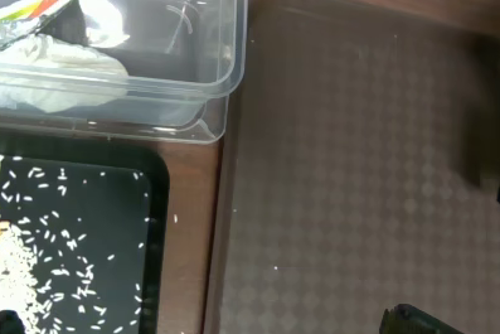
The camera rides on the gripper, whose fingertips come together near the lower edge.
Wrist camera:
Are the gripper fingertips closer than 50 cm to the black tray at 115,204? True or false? True
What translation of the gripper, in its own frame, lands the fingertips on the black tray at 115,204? 6.5 cm left, 8.0 cm down, 20.4 cm forward
